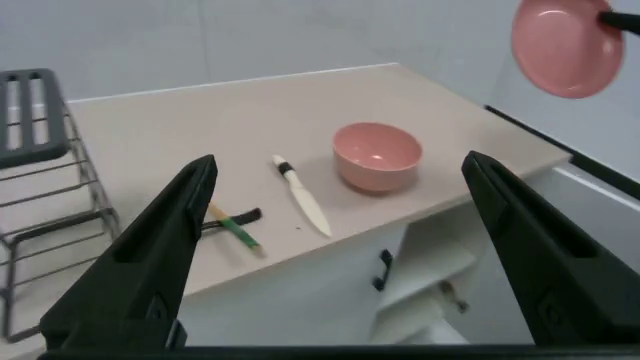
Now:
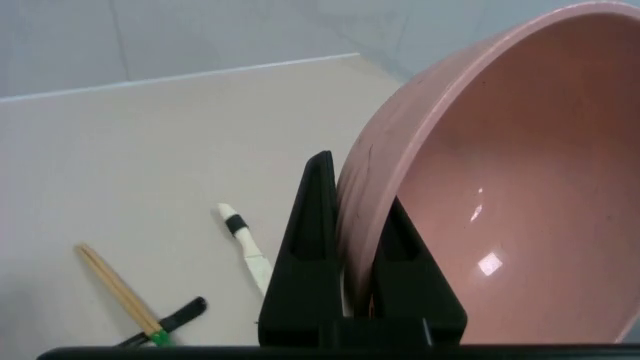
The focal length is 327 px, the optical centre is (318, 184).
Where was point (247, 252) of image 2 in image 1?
[293, 185]
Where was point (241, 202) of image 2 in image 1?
[289, 155]
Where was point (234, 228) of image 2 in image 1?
[283, 170]
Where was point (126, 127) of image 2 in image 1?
[207, 108]
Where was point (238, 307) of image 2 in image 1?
[285, 217]
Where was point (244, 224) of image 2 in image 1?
[291, 168]
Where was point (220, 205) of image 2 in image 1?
[274, 156]
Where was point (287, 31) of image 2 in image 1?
[334, 42]
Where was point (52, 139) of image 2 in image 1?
[157, 114]
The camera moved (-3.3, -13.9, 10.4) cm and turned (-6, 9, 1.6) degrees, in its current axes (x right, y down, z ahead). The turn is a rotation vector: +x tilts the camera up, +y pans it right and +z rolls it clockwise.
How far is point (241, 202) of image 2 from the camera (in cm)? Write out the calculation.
Same point in image 1: (289, 155)
Lens distortion: small
With the camera's turn undone = (289, 155) rotated by (6, -9, -1.6) degrees = (234, 120)
Disparity in y = 120 − 202 = -82 px
Pixels from centre = 120 − 184 = -64 px
Depth = (focal length × move down − pixels from centre × move ahead) / disparity = (327 × (-13.9) − (-64) × 10.4) / (-82) = (-4545.3 − (-665.6)) / (-82) = -3879.7 / (-82) = 47.3 cm
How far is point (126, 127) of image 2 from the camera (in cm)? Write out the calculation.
Same point in image 1: (207, 108)
Lens distortion: small
With the camera's turn undone = (207, 108) rotated by (6, -9, -1.6) degrees = (138, 68)
Disparity in y = 68 − 127 = -59 px
Pixels from centre = 68 − 184 = -116 px
Depth = (focal length × move down − pixels from centre × move ahead) / disparity = (327 × (-13.9) − (-116) × 10.4) / (-59) = (-4545.3 − (-1206.4)) / (-59) = -3338.9 / (-59) = 56.6 cm
